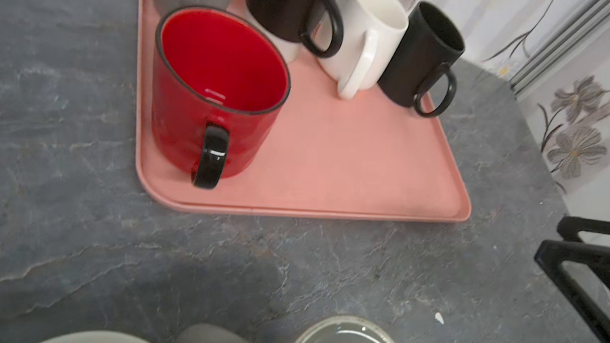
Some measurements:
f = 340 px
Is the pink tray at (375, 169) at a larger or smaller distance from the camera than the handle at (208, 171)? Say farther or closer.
farther
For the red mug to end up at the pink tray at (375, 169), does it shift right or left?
right
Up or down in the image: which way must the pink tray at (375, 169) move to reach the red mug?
up
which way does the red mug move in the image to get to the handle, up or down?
down
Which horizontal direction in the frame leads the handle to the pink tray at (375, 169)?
right
